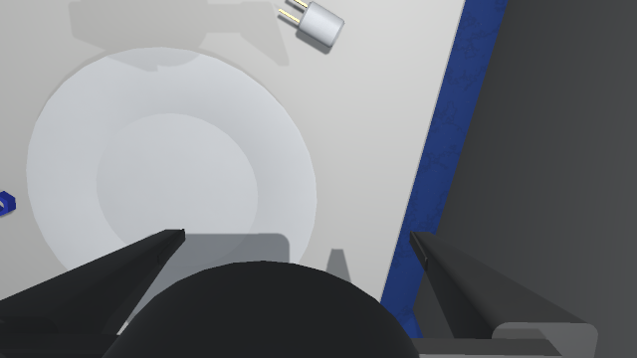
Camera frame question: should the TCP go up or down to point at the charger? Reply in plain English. In this camera frame, the fingers aim at the charger once they move up.
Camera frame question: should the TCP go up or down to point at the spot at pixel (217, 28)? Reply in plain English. In this camera frame, the fingers aim at the spot at pixel (217, 28) once they move up.
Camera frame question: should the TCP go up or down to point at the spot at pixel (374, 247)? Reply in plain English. In this camera frame, the fingers aim at the spot at pixel (374, 247) once they move down.
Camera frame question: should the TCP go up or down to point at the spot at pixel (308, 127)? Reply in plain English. In this camera frame, the fingers aim at the spot at pixel (308, 127) once they move up.
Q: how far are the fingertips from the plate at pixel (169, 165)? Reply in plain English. The straight-line distance between the gripper tips and the plate is 23.6 centimetres.
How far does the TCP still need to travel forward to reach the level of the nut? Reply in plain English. Depth-wise, along the approach, the nut lies in front of the fingers by 19.0 centimetres.
